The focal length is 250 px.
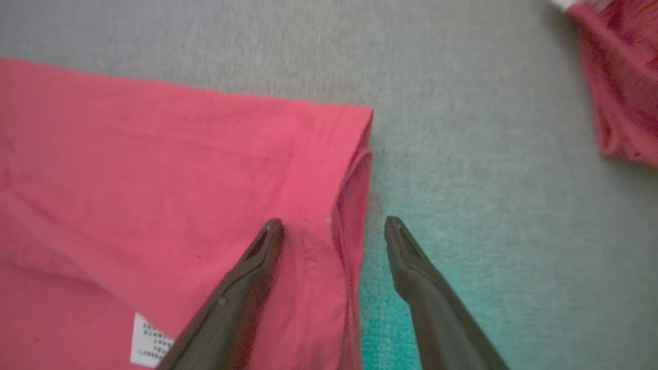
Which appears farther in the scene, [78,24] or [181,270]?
[78,24]

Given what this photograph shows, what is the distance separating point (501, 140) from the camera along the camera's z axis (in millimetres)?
122

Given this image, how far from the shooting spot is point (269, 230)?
0.093m

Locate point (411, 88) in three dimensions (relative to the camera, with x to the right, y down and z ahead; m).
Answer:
(0.041, -0.059, 0.127)

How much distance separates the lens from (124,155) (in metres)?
0.110

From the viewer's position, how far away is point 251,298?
75 mm

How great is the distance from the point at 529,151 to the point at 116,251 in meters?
0.191

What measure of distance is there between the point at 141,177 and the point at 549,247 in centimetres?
18.5

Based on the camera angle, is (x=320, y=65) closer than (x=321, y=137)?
No

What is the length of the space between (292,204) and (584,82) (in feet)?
0.559

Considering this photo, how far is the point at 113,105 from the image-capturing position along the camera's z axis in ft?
0.372

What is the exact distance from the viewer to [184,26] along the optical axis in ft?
0.440

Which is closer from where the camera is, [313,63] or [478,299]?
[478,299]

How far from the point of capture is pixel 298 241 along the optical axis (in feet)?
0.329

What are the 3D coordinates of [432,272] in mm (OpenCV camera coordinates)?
(32, 20, 78)

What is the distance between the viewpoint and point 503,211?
0.115 metres

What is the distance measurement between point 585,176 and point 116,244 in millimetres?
216

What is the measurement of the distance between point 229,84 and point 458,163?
0.119 meters

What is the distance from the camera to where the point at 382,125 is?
0.122 m

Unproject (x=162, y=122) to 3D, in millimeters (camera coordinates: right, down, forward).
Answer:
(-75, -38, 113)
